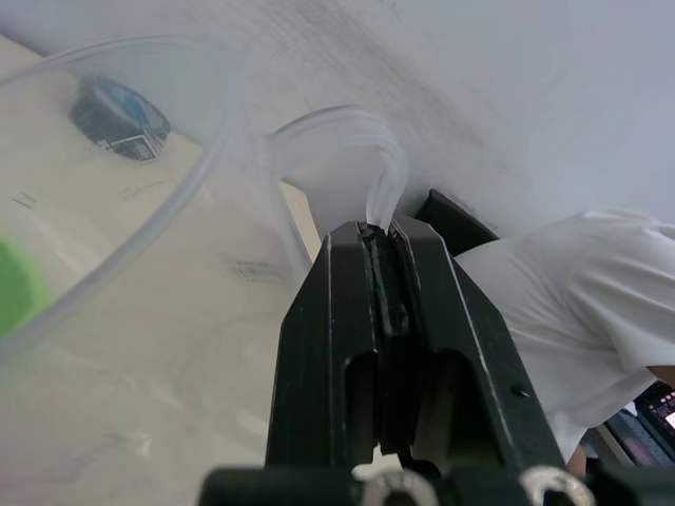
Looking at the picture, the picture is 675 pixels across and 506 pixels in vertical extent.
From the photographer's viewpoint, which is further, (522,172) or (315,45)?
(522,172)

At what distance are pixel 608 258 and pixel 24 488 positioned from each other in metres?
0.750

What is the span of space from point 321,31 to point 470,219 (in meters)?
0.470

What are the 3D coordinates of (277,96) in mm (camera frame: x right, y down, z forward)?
(-92, -237, 635)

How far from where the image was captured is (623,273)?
642 mm

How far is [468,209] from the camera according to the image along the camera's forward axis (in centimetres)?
87.8

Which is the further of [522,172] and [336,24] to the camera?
[522,172]

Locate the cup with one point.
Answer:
[138, 242]

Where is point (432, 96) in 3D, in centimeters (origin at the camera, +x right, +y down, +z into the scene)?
(16.2, -26.2, 70.3)

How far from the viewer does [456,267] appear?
0.070m

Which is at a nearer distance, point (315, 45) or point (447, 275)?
point (447, 275)

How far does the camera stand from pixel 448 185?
2.736 feet

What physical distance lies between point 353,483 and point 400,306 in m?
0.026

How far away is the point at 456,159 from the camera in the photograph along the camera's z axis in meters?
0.805

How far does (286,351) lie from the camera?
6.3 centimetres

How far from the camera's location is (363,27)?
601mm

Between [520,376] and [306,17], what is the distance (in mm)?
624

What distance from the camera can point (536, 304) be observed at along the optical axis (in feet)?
2.342
